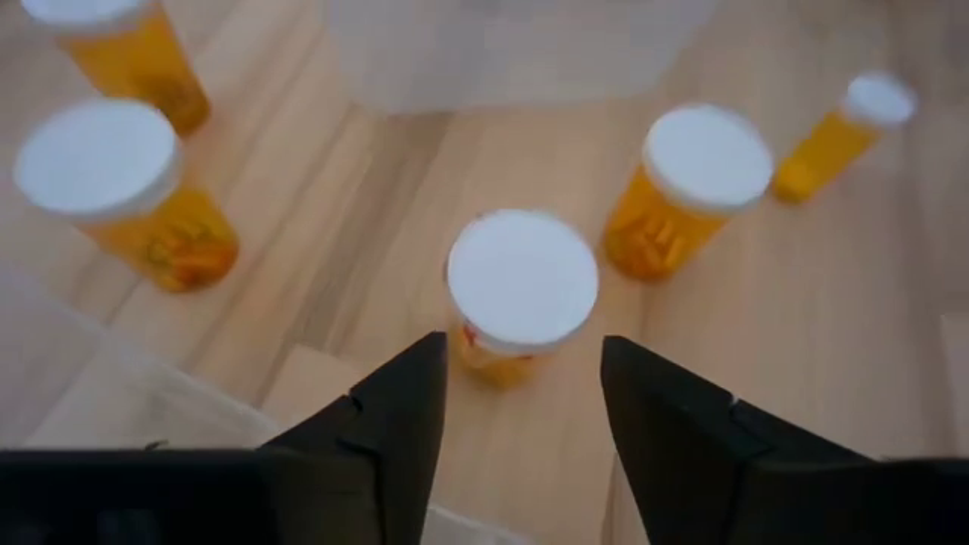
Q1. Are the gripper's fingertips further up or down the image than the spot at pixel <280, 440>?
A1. up

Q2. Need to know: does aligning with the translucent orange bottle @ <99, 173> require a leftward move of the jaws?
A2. yes

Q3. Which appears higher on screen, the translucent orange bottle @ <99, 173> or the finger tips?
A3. the translucent orange bottle @ <99, 173>

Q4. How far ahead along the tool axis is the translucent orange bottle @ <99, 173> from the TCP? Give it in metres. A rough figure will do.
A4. about 0.05 m

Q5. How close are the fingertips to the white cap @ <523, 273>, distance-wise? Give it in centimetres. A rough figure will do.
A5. about 4 cm

